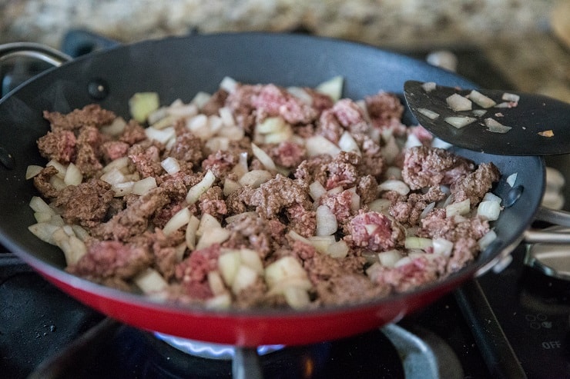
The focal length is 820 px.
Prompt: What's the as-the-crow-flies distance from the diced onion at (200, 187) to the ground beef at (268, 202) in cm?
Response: 4.2 centimetres

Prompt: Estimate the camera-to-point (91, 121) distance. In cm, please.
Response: 50.5 centimetres

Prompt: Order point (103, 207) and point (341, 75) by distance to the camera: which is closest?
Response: point (103, 207)

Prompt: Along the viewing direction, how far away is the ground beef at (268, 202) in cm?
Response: 45.0 centimetres

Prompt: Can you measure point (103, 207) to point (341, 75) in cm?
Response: 19.5 centimetres

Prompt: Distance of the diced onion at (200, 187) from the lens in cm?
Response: 46.4 centimetres

